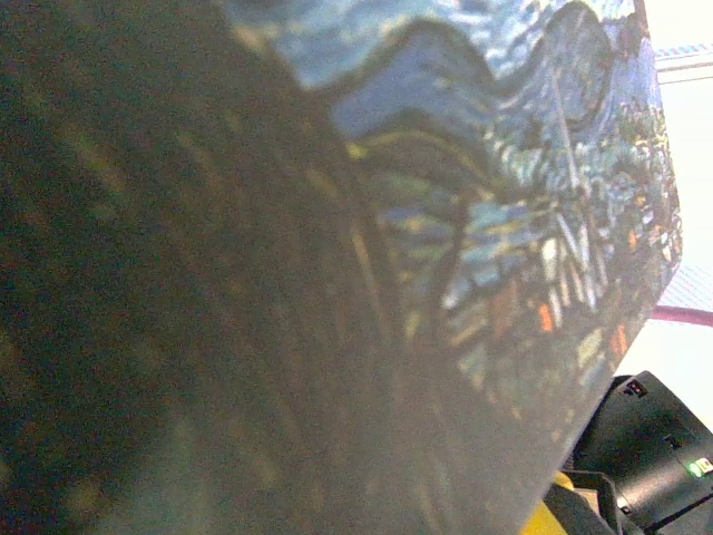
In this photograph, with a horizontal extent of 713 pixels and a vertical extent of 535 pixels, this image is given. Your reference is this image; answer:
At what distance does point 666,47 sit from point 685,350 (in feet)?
1.40

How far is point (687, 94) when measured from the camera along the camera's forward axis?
0.65 meters

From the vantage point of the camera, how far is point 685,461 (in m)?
0.19

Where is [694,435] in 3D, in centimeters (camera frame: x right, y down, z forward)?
(15.1, 7.3, 19.0)

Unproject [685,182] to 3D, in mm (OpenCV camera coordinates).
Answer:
(501, -129, 645)

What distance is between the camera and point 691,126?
645 millimetres

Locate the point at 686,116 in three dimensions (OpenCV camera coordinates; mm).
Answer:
(502, -227, 645)

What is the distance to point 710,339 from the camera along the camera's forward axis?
622 mm

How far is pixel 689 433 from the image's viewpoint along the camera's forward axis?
191 mm

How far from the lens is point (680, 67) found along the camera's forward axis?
0.62m

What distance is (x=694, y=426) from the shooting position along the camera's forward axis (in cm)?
19.1

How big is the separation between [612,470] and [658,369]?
1.782 ft

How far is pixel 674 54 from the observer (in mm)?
608

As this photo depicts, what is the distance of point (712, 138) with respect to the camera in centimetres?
64.0

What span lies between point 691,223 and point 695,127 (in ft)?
0.47
